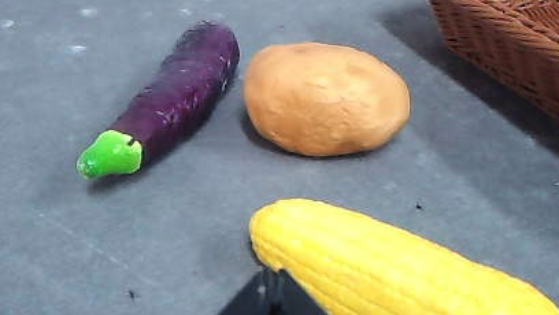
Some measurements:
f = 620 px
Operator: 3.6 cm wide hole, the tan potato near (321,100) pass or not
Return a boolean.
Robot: false
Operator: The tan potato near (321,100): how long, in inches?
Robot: It measures roughly 3.5 in.
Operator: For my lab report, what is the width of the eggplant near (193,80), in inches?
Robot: 1.5 in or so.
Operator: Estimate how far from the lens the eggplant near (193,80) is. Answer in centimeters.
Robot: 36.7 cm.
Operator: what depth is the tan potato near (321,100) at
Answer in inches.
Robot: Roughly 12.7 in.
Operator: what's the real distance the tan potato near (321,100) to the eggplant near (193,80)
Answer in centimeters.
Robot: Just about 8.6 cm.
